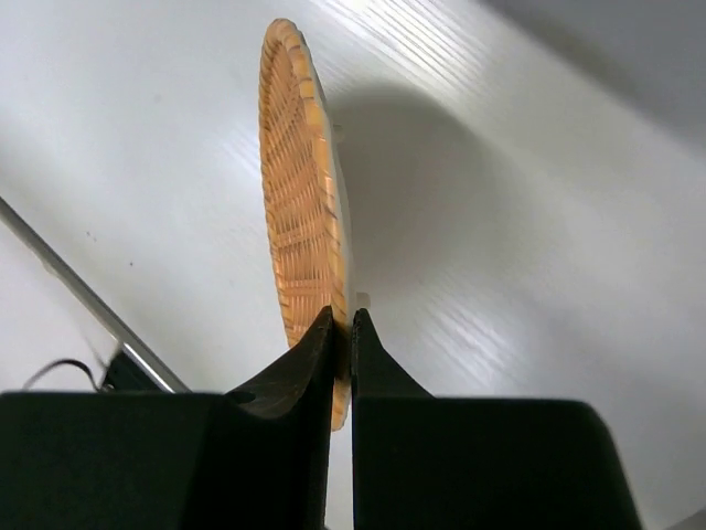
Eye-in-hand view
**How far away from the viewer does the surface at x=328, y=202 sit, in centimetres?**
Approximately 12.5 centimetres.

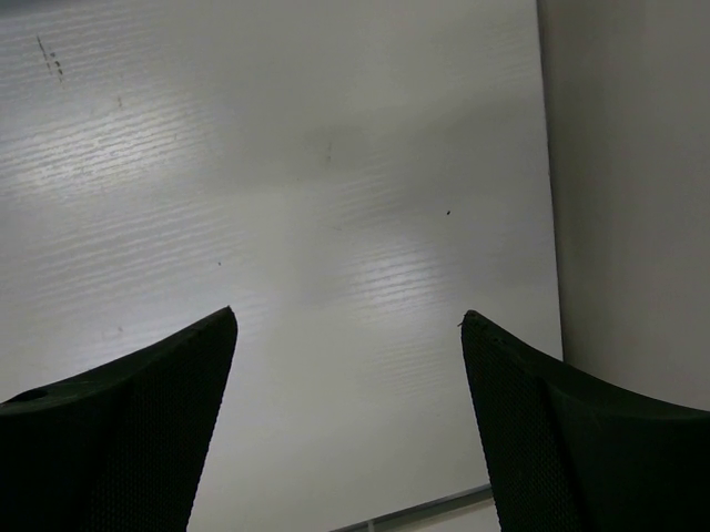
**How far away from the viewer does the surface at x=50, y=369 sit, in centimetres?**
Approximately 24.4 centimetres.

